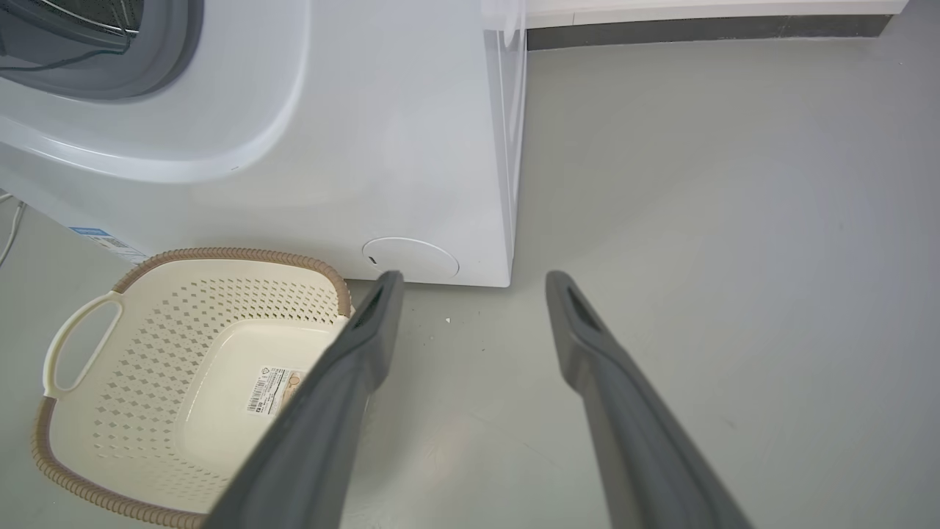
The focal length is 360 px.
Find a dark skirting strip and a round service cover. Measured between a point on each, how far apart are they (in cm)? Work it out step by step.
Dark skirting strip: at (698, 30), depth ≈ 68.4 cm
Round service cover: at (410, 257), depth ≈ 41.0 cm
Gap across the image ≈ 68.3 cm
Depth gap = 68.4 - 41.0 = 27.4 cm
Total distance = √(gap across the image² + depth gap²) = √(68.3² + 27.4²) = 73.6 cm
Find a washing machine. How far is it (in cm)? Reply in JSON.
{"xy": [412, 147], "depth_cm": 26.6}
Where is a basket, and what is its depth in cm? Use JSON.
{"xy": [243, 253], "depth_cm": 38.8}
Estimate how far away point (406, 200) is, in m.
0.32
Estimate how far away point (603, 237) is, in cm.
50.6
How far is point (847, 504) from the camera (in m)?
0.32
